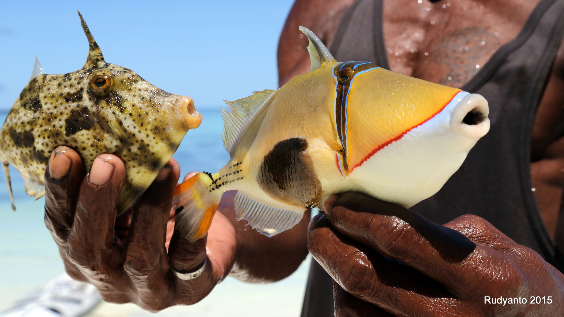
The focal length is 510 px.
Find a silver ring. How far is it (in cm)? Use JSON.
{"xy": [191, 273], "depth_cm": 35.6}
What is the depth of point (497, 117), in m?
0.450
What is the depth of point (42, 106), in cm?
28.8
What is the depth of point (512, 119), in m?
0.444
